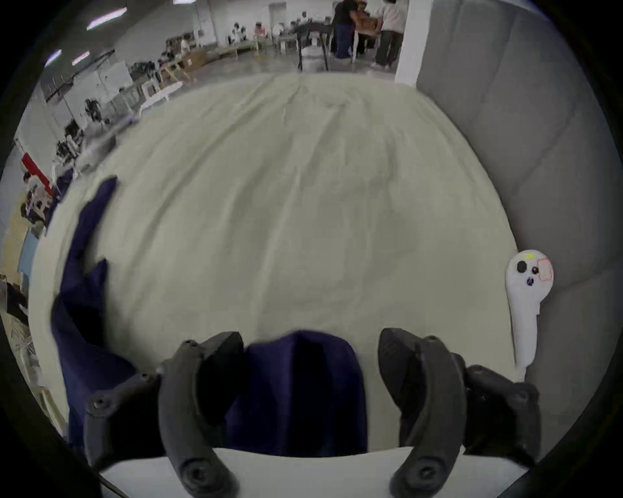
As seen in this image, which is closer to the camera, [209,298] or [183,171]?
[209,298]

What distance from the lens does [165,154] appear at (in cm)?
21.3

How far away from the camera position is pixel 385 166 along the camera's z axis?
0.584 feet

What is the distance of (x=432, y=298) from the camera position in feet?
0.404

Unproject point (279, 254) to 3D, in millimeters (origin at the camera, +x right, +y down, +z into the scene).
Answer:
(-24, 4, 141)

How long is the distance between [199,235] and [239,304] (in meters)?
0.077

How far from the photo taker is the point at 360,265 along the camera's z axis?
136mm

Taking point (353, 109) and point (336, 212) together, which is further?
point (353, 109)

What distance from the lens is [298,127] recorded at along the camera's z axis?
8.31 inches

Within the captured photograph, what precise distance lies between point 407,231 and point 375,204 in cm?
3.7

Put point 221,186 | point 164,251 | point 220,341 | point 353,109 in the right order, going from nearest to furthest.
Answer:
point 220,341 → point 164,251 → point 221,186 → point 353,109

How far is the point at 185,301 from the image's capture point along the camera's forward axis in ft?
0.412

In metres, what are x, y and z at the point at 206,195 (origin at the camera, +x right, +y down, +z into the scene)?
(-0.110, -0.056, 0.168)

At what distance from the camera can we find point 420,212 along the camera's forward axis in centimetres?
15.4

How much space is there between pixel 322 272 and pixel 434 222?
118 millimetres

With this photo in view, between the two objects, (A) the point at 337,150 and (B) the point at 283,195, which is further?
(A) the point at 337,150

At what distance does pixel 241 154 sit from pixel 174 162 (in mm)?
115

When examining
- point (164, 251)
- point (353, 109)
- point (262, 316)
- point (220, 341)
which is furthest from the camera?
point (353, 109)

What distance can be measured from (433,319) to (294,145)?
225 mm

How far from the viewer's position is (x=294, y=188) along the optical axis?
167 millimetres

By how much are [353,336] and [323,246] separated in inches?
2.77

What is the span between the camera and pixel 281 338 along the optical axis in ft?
0.382

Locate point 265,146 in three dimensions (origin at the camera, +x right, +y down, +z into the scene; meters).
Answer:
(-0.056, -0.124, 0.196)
